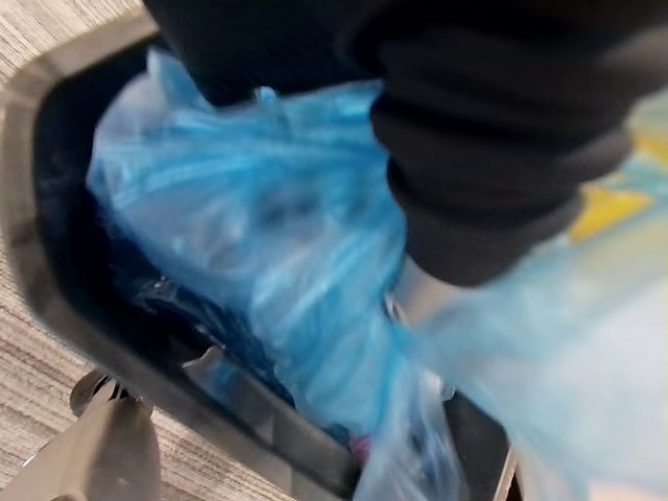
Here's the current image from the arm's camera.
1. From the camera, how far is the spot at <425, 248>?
9.1 cm
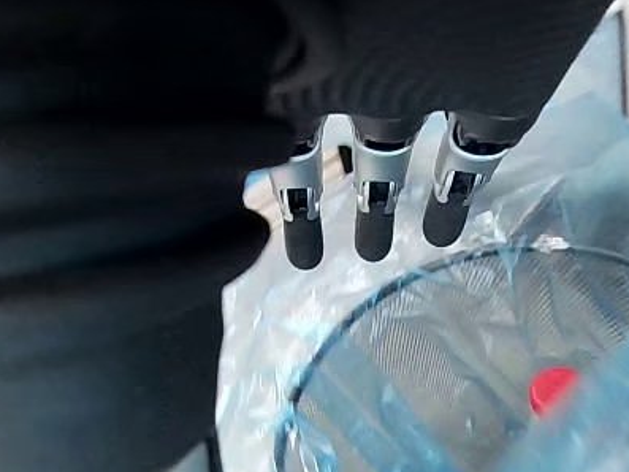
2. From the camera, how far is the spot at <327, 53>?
7.0 cm
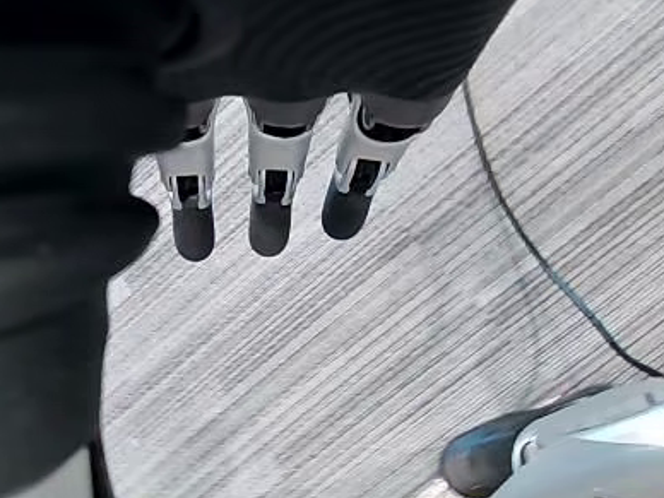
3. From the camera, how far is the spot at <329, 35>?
7.0 cm
